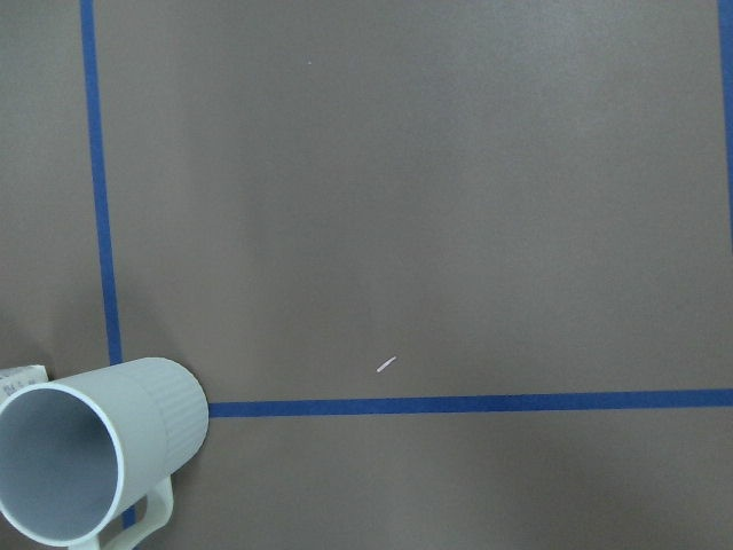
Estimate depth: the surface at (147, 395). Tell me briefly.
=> The camera sees the surface at (147, 395) at a depth of 29.9 cm.
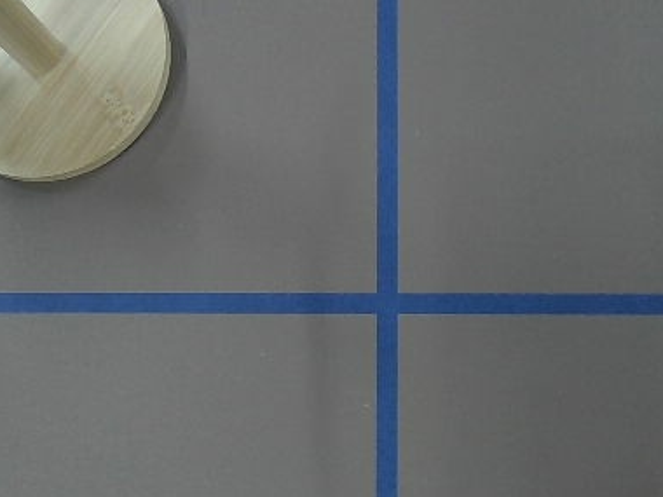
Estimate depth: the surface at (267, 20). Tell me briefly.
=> The camera sees the surface at (267, 20) at a depth of 41.3 cm.
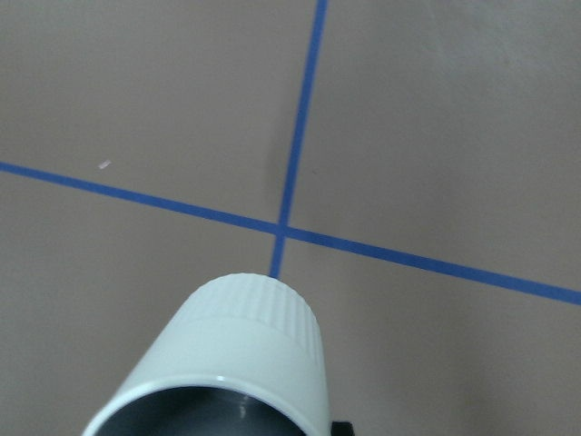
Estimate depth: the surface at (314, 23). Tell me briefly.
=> The camera sees the surface at (314, 23) at a depth of 36.5 cm.
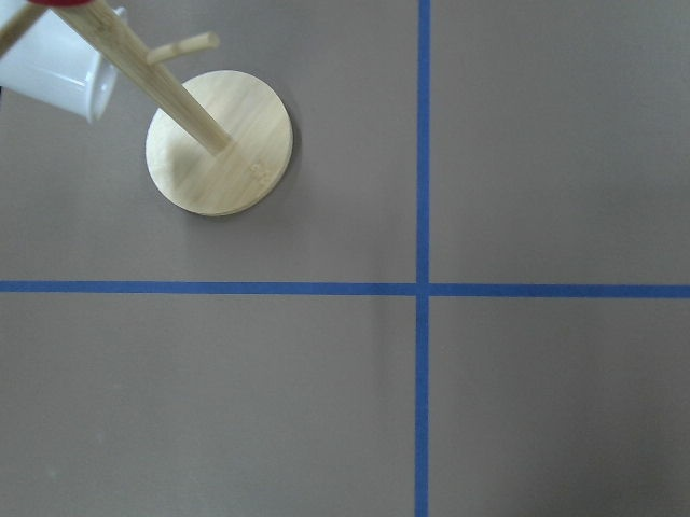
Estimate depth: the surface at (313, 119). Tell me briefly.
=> The camera sees the surface at (313, 119) at a depth of 41.9 cm.
